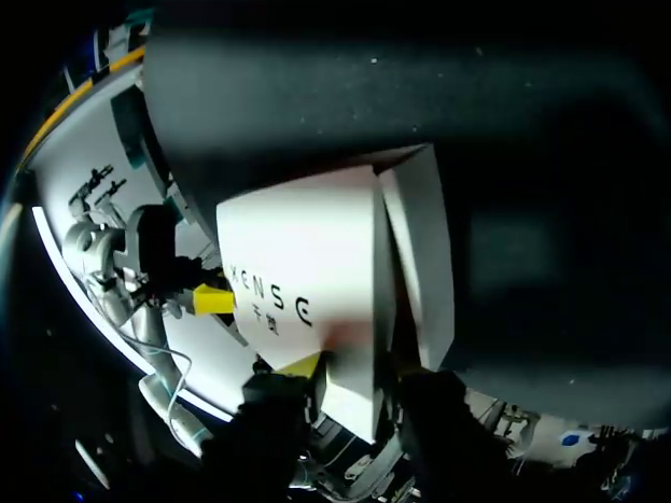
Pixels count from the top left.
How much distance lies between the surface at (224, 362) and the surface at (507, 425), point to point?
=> Looks like 395.5 centimetres.
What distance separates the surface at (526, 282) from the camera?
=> It's about 8.3 centimetres away.
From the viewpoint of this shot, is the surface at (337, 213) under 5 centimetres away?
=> No
